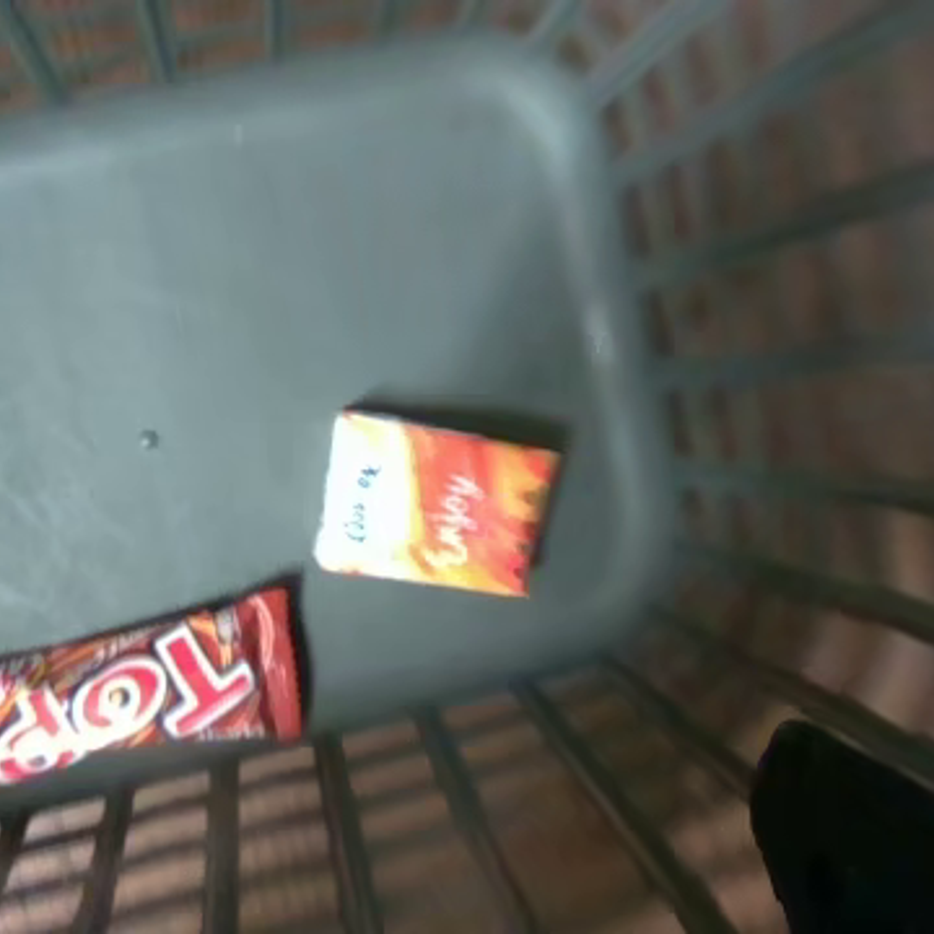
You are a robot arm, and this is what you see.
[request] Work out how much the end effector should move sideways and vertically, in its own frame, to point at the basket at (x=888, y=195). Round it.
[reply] Right 13 cm / up 4 cm.
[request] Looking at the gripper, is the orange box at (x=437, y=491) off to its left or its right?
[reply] Right.
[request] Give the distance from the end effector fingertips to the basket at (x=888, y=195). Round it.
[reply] 19 cm.
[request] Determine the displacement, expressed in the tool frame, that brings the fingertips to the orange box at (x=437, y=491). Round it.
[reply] Right 3 cm / down 6 cm / forward 18 cm.
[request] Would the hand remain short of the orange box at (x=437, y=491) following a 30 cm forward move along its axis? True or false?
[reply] False.
